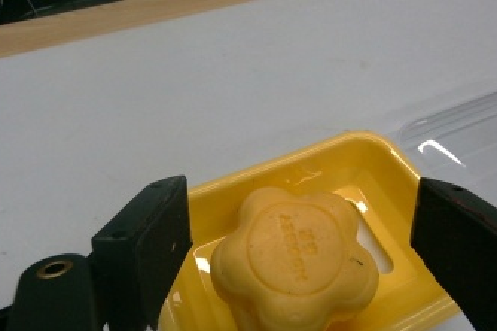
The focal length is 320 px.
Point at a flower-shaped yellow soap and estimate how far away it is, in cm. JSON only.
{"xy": [293, 272], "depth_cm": 11.6}
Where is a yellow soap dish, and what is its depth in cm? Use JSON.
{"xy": [353, 166], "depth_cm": 17.4}
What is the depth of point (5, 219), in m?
0.176
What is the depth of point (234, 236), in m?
0.126
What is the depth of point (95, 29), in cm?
28.3
